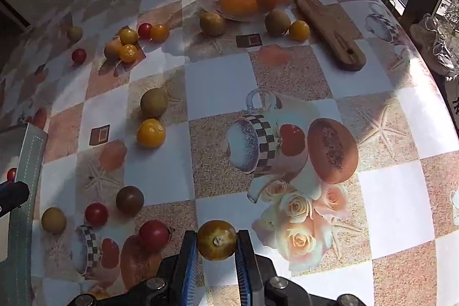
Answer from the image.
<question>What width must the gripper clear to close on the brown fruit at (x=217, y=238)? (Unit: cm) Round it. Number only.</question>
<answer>2</answer>
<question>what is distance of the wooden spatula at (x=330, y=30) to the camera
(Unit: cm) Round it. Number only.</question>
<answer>18</answer>
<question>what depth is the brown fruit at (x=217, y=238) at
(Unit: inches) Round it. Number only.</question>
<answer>4</answer>
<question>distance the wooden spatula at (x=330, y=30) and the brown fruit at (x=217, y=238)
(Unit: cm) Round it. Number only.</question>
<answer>22</answer>
